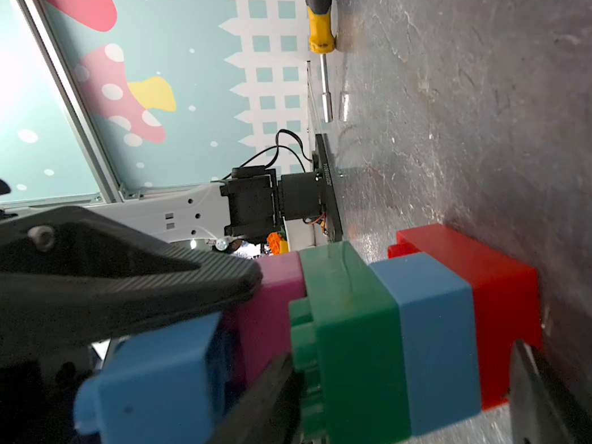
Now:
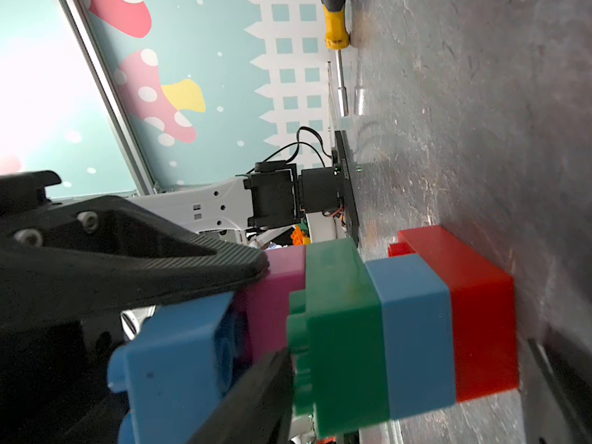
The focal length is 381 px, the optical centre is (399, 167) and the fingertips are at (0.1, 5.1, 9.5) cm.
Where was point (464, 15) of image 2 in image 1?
[490, 45]
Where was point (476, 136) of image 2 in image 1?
[501, 178]
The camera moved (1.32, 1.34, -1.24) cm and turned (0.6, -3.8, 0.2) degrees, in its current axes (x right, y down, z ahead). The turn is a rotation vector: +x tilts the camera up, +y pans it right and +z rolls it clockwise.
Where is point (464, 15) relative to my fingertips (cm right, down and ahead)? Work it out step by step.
Same point in image 1: (490, 45)
Lens distortion: small
Corrected for the turn = (490, 45) rotated by (-0.6, 3.8, -0.2) degrees = (516, 47)
Shift in x = 516 - 464 = 52 px
Pixels from centre = 516 - 399 = 117 px
Depth = (focal length * move right - pixels from centre * move ahead) / shift = (381 * 1.32 - 117 * (-1.24)) / 52 = (502.92 - (-145.08)) / 52 = 648 / 52 = 12.5 cm
Right of the camera: about 2.1 cm
Down from the camera: about -4.6 cm
From the fingertips = (right, down, depth) - fingertips = (2.1, -4.6, 12.5) - (0.1, 5.1, 9.5) = (2.0, -9.7, 3.0) cm
Is that point where the fingertips would close? no
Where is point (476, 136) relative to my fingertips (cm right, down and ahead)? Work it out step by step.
Same point in image 1: (501, 178)
Lens distortion: small
Corrected for the turn = (501, 178) rotated by (-0.6, 3.8, -0.2) degrees = (529, 182)
Shift in x = 529 - 476 = 53 px
Pixels from centre = 529 - 399 = 130 px
Depth = (focal length * move right - pixels from centre * move ahead) / shift = (381 * 1.32 - 130 * (-1.24)) / 53 = (502.92 - (-161.2)) / 53 = 664.12 / 53 = 12.5 cm
Right of the camera = (x - centre x) * depth / focal length = (476 - 399) * 12.5 / 381 = 2.5 cm
Down from the camera = (y - centre y) * depth / focal length = (136 - 167) * 12.5 / 381 = -1.0 cm
From the fingertips = (right, down, depth) - fingertips = (2.5, -1.0, 12.5) - (0.1, 5.1, 9.5) = (2.4, -6.1, 3.0) cm
Is that point where the fingertips would close? no
